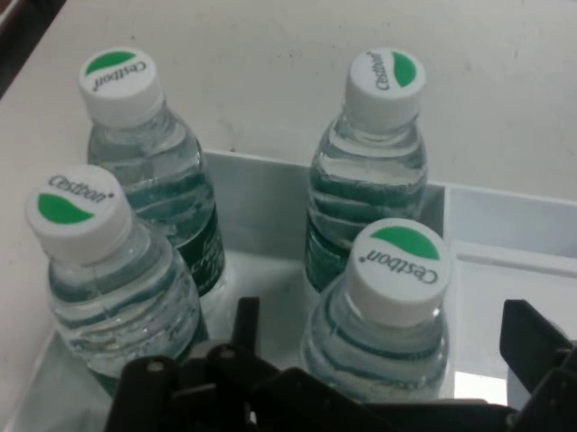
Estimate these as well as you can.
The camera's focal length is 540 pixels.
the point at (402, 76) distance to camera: 22.0 cm
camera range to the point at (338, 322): 19.2 cm
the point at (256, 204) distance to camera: 37.0 cm
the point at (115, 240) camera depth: 18.9 cm
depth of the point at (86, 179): 18.8 cm
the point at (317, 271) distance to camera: 31.3 cm
